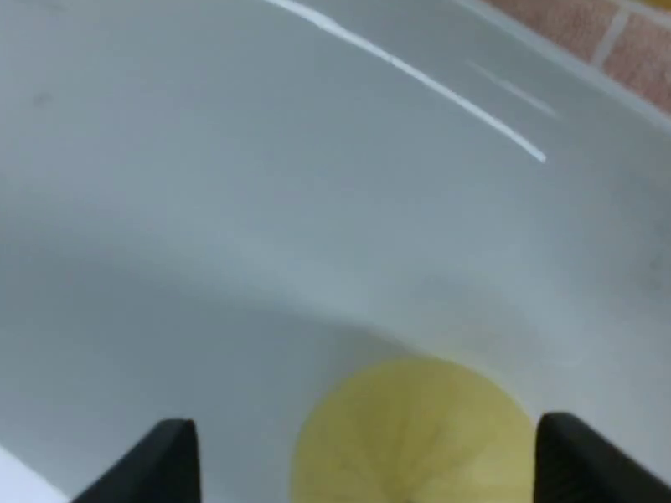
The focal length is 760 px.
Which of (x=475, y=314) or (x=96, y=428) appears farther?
(x=96, y=428)

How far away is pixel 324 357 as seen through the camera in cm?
18.1

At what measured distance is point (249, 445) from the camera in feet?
0.61

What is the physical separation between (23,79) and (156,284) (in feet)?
0.20

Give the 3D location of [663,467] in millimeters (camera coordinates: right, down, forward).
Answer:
(71, 47, 163)

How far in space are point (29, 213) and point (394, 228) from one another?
9.4cm

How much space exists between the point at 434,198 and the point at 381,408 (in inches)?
2.06

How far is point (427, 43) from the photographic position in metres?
0.17

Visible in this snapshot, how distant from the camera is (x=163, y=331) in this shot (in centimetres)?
18.9

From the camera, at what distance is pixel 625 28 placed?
0.17 metres

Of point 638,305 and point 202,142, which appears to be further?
point 202,142

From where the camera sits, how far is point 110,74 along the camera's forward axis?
18.9 cm

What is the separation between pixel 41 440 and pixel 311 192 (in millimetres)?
96

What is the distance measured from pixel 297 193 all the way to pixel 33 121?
0.07m

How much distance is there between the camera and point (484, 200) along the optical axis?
0.17m

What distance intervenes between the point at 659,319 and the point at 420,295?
5.1 cm

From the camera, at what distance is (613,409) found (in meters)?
0.17

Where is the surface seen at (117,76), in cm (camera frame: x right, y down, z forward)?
(-5.4, -4.3, 18.9)

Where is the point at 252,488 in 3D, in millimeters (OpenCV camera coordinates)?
(-20, 58, 185)

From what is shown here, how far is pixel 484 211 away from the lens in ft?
0.56
